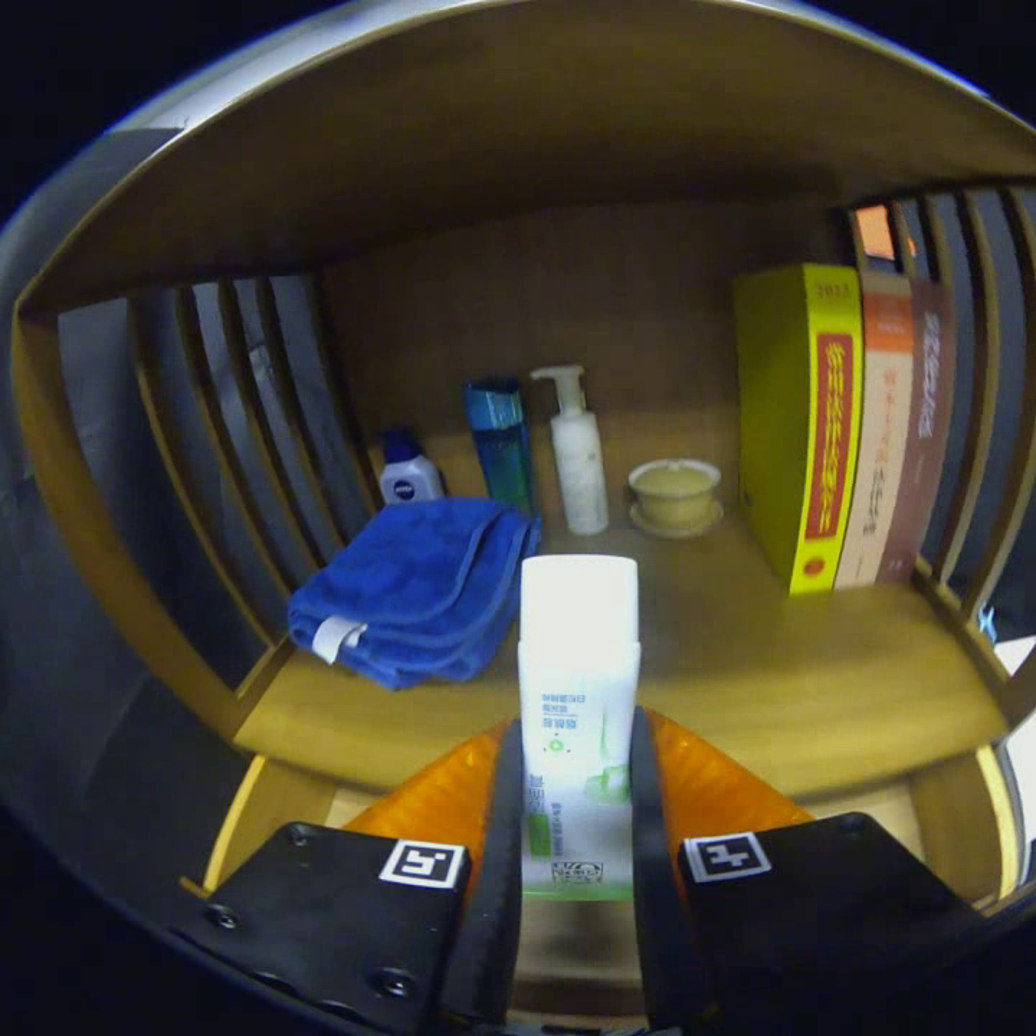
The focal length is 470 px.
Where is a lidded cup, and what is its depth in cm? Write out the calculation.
Pixel: (674, 495)
Endpoints: (632, 502), (718, 495)
Apparent size = sqrt((718 - 632)^2 + (502 - 495)^2) = 86 px
True size ≈ 8.0 cm
Depth = focal length * true size / apparent size = 470 * 8.0 / 86 = 43.7 cm
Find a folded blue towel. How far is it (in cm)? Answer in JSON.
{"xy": [412, 587], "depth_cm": 32.2}
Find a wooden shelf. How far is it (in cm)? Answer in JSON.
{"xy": [794, 676], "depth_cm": 27.9}
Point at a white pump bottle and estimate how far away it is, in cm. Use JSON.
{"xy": [579, 452], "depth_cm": 43.3}
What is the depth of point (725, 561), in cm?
40.6
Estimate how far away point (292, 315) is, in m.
0.36
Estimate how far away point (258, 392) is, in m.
0.32
